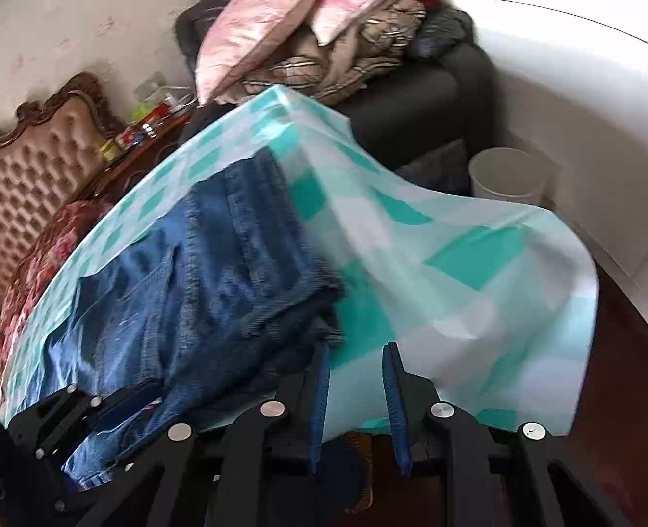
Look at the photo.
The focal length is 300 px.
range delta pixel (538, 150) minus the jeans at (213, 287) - 48.7 cm
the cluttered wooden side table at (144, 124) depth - 106.9 cm
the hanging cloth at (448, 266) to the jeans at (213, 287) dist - 14.7 cm
